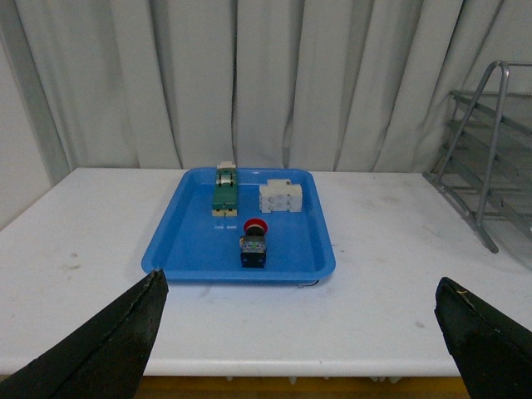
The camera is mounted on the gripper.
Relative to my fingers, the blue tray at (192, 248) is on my left.
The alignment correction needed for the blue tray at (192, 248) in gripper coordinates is 12.4 centimeters to the left and 25.3 centimeters down.
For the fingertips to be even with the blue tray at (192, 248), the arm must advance 34.1 centimeters.
